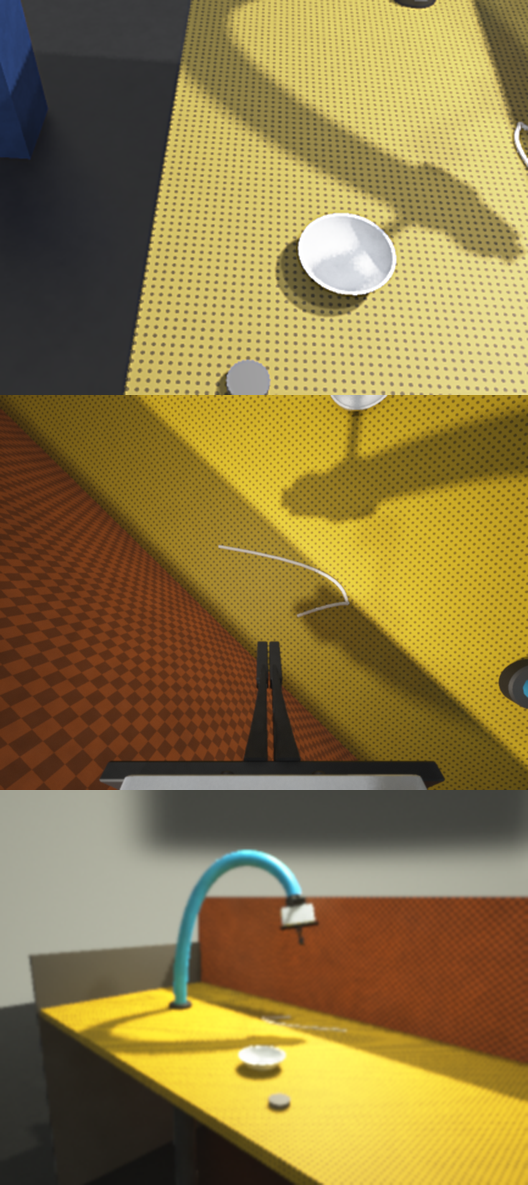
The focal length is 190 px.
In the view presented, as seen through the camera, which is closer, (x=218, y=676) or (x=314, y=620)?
(x=218, y=676)

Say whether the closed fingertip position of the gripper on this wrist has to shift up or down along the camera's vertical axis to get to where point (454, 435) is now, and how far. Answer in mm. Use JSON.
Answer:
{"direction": "up", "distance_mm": 315}

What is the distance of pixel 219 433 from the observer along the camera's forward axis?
0.383 metres

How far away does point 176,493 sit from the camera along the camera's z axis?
0.411 m

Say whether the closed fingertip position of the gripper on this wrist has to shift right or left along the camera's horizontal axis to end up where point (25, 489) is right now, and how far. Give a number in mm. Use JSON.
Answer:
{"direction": "left", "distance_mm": 391}

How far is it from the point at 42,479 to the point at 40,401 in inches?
10.39

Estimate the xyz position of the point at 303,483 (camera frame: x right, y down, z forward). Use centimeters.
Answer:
(7.9, -21.7, 36.9)

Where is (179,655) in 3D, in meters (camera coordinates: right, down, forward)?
(-0.124, 0.093, 0.273)

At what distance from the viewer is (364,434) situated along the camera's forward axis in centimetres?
34.4

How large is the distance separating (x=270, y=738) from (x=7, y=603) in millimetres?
342

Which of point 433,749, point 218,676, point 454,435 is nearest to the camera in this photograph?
point 218,676

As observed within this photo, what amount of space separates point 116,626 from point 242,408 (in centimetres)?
45.6

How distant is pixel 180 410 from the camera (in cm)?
38.9

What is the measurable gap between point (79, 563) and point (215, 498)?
0.861 feet

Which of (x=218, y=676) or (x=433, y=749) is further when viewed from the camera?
(x=433, y=749)

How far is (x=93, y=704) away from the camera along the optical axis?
0.163 meters

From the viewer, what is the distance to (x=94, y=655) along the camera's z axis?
19.2 centimetres

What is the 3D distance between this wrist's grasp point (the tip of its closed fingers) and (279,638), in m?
0.284

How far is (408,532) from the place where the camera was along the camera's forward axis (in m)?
0.351

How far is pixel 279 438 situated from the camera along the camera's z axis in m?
0.367

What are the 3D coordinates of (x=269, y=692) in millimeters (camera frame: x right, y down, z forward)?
(11, 198, 366)

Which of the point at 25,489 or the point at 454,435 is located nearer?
the point at 25,489

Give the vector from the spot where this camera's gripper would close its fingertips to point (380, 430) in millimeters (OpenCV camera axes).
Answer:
(209, -336, 202)

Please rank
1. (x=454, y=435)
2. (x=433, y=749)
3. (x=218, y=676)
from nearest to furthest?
(x=218, y=676)
(x=454, y=435)
(x=433, y=749)

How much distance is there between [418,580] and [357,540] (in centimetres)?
14.0

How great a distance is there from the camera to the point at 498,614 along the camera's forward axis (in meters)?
0.344
